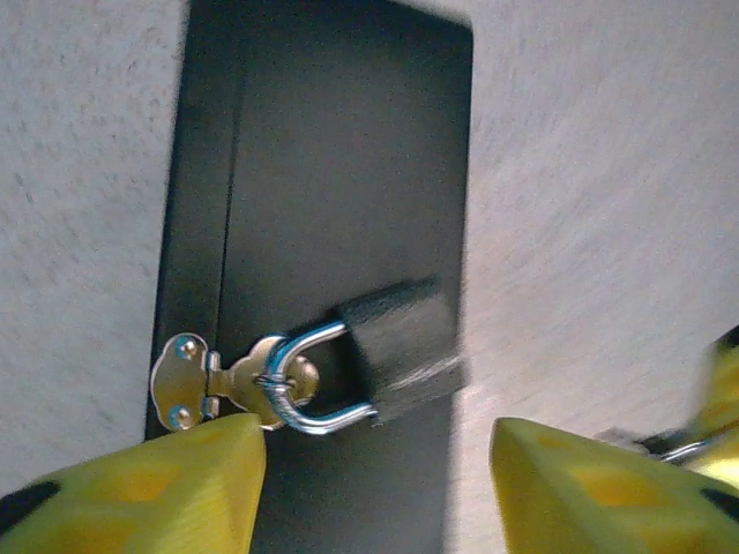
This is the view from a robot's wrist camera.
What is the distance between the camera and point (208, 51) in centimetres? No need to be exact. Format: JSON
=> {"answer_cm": 11}
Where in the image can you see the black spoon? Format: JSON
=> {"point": null}
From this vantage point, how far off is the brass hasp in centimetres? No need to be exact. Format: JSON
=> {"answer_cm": 11}
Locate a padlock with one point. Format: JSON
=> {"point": [398, 346]}
